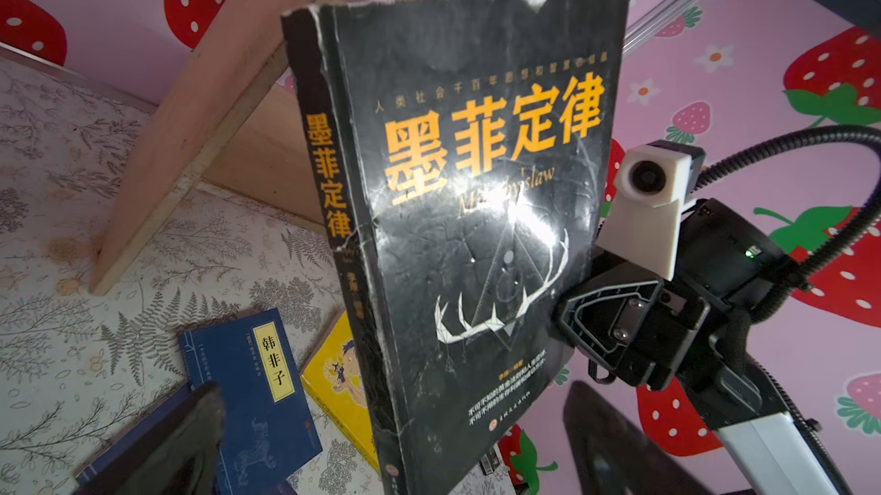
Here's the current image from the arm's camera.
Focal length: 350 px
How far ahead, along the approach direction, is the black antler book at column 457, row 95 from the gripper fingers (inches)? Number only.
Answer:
2.4
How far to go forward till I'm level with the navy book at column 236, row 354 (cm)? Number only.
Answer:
25.1
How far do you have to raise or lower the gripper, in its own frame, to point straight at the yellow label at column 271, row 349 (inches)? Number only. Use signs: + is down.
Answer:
11.5
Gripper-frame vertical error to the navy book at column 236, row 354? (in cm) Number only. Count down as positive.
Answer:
26.7
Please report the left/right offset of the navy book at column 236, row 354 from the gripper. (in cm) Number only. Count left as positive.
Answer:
19.6
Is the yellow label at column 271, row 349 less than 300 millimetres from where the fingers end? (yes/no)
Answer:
no
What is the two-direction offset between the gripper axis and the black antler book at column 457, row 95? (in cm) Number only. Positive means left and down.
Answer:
(-2.3, -6.4)
